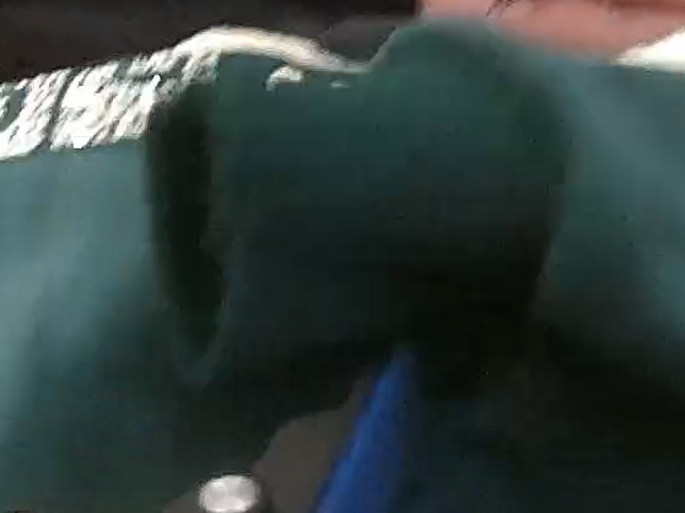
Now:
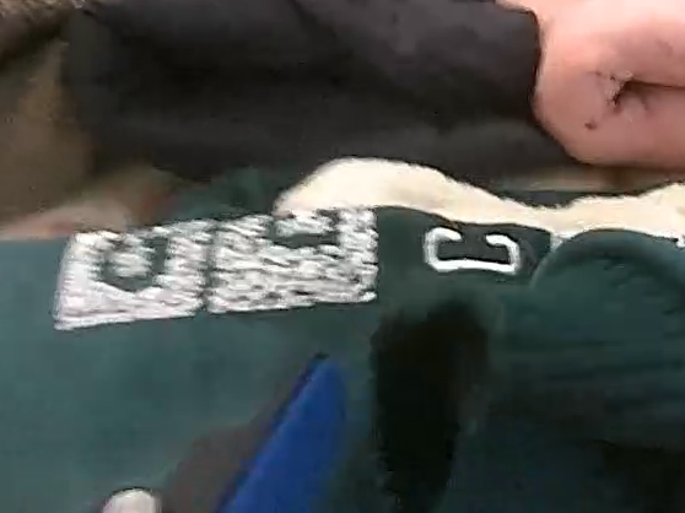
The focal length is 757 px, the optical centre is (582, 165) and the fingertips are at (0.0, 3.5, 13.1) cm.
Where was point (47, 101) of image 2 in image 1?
out of view
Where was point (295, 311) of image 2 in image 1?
[129, 138]
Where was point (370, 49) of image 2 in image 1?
out of view
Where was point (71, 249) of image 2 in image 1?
out of view
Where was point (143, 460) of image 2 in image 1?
out of view
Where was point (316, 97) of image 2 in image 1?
out of view
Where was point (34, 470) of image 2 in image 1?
out of view
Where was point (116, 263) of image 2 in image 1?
out of view
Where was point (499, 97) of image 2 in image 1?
out of view
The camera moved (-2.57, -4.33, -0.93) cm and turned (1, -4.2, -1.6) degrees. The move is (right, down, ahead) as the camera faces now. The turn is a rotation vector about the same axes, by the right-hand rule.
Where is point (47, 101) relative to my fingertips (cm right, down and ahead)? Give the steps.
Match in image 1: out of view, so can't triangulate
Depth ≈ 26.2 cm
Right of the camera ≈ -22.8 cm
Down from the camera ≈ -2.7 cm
From the fingertips = (right, down, depth) - fingertips = (-22.8, -2.7, 26.2) - (0.0, 3.5, 13.1) = (-22.8, -6.2, 13.1) cm
Would closing now pinch that exact spot? no
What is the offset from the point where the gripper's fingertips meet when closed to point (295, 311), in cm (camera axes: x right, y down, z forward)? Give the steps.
Match in image 1: (129, 138)
Lens distortion: too large to triangulate
Depth ≈ 18.2 cm
Right of the camera ≈ -7.4 cm
Down from the camera ≈ 3.8 cm
From the fingertips = (right, down, depth) - fingertips = (-7.4, 3.8, 18.2) - (0.0, 3.5, 13.1) = (-7.4, 0.3, 5.1) cm
Would closing now pinch that exact spot? no
